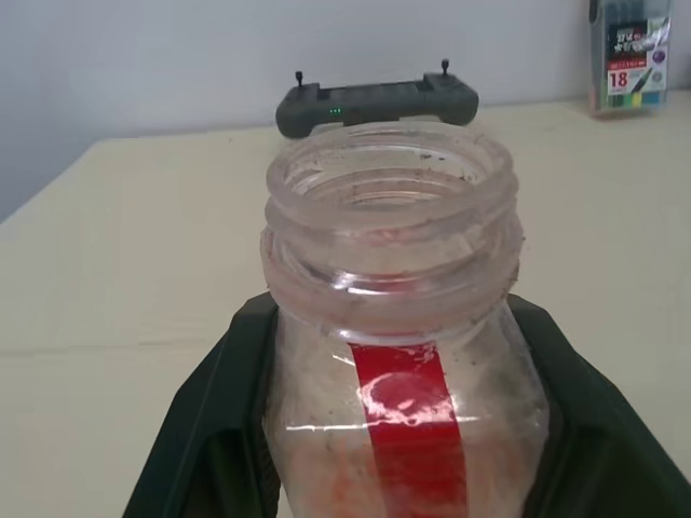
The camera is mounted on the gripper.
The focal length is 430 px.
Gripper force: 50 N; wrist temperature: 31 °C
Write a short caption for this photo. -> Gripper holding an open plastic jar
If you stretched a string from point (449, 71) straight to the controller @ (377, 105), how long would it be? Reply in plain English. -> Somewhere around 6.2 inches.
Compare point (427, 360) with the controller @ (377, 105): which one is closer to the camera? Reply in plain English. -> Point (427, 360) is closest.
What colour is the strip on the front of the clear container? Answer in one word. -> Red
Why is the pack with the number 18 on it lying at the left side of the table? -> It isn't on the left; the pack marked 18 is standing at the back right of the table.
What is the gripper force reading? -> 50 N
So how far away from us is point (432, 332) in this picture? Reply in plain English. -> 2.6 inches from the camera.
